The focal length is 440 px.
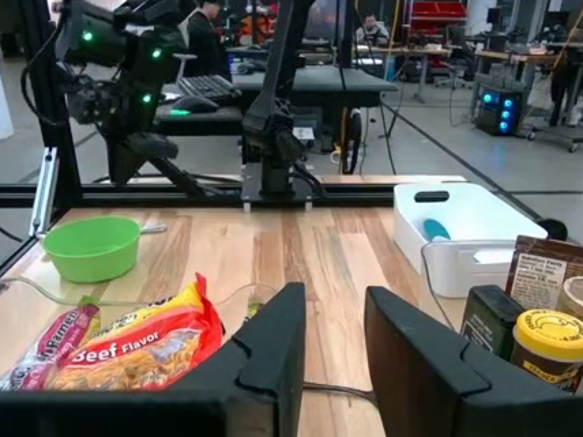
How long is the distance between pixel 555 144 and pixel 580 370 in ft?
16.537

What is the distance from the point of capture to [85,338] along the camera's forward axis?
0.334 m

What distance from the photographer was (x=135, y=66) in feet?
1.854

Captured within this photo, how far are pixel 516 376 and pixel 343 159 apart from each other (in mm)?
1704

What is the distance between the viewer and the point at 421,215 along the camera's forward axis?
0.679 m

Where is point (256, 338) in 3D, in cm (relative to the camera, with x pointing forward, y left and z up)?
(7.4, 0.6, -2.0)

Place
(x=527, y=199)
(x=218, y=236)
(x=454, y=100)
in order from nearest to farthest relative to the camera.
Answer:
1. (x=218, y=236)
2. (x=527, y=199)
3. (x=454, y=100)

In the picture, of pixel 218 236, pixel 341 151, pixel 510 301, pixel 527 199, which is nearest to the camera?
pixel 510 301

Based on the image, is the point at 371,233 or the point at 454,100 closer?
the point at 371,233

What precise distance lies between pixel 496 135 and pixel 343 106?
13.681ft

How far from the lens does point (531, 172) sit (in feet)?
12.271

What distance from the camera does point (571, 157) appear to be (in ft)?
13.730

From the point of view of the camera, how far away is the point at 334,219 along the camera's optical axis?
750mm

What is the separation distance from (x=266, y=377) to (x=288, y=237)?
2.052 feet

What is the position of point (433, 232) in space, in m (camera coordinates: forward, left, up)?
(0.669, -0.216, -0.021)

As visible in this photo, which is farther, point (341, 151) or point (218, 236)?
point (341, 151)

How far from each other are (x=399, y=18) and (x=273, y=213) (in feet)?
15.884

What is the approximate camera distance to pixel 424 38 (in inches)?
199.30

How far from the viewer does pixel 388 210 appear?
0.793 meters

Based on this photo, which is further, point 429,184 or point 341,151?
point 341,151

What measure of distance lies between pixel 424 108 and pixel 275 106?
5.370m

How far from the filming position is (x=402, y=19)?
4955 millimetres

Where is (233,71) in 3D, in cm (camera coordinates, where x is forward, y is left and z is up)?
(142.8, 18.5, 46.9)
